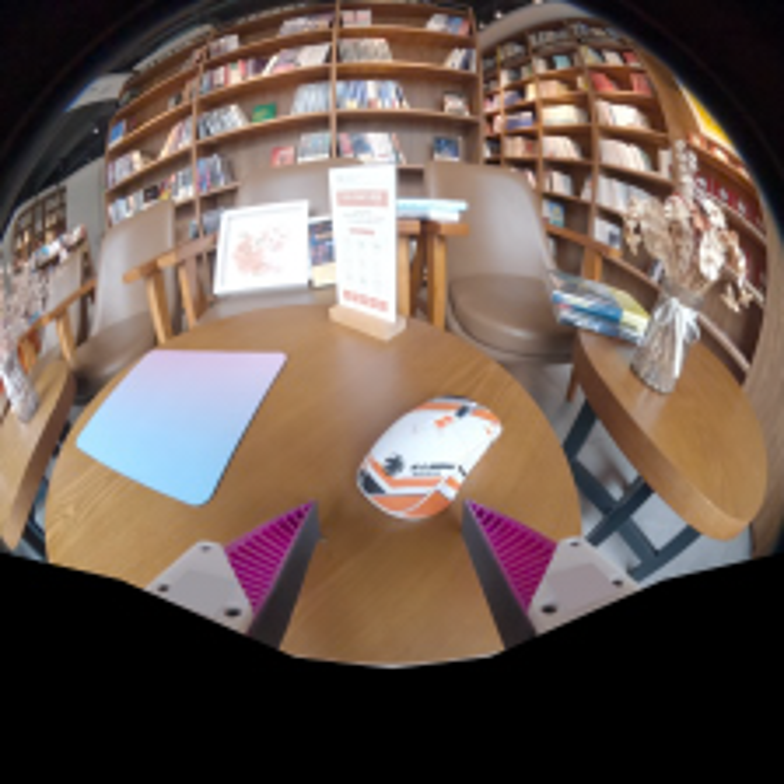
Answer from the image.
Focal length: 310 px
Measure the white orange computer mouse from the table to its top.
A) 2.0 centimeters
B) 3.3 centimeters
B)
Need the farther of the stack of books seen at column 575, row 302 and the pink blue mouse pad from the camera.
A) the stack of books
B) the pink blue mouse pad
A)
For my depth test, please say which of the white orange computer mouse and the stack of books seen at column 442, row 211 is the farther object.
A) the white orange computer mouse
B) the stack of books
B)
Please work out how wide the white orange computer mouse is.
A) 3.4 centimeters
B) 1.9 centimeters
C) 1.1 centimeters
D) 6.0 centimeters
D)
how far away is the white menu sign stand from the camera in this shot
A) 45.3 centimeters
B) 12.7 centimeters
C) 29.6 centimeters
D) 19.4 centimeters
C)
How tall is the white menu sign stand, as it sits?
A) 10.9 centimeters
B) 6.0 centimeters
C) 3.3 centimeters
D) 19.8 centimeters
D)
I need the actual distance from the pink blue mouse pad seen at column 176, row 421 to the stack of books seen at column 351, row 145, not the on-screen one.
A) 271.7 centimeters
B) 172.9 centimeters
B)
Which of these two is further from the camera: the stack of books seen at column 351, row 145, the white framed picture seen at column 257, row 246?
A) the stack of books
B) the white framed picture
A)
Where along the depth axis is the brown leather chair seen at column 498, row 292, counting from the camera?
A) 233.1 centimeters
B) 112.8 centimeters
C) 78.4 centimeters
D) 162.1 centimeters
C)
